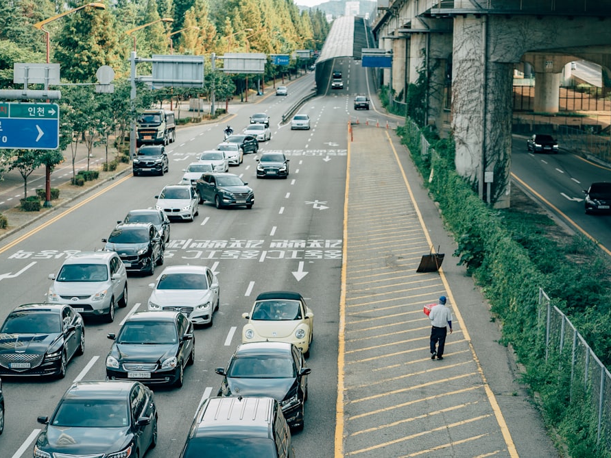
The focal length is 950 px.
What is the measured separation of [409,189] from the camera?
53.8m

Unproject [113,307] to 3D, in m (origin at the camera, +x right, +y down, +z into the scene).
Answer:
(-5.86, 2.39, 29.21)

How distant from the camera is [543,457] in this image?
18425 mm

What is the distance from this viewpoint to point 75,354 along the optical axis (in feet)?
82.5

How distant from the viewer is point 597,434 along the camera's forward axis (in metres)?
17.2

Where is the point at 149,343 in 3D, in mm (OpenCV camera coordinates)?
(-3741, 2744, 23005)

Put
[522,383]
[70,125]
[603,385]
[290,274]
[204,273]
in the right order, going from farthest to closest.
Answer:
[70,125], [290,274], [204,273], [522,383], [603,385]

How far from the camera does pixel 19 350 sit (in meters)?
22.9

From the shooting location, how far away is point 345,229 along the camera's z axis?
145 ft

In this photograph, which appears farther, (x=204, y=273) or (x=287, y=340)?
(x=204, y=273)

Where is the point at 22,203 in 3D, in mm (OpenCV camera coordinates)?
(-14446, -1312, 48915)

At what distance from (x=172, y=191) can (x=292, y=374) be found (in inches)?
1067

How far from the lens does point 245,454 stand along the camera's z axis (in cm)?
1461

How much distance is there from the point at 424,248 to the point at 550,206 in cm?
1599

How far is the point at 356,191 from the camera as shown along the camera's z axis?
54.5 metres

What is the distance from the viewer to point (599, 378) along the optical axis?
17492 mm

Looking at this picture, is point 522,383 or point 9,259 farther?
point 9,259

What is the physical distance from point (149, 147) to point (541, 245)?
34912mm

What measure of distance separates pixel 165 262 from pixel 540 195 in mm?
27034

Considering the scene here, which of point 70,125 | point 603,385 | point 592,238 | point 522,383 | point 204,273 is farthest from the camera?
point 70,125

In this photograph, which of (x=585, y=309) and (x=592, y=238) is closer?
(x=585, y=309)

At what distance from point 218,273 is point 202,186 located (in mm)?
16404

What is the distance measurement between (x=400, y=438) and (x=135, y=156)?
151 ft
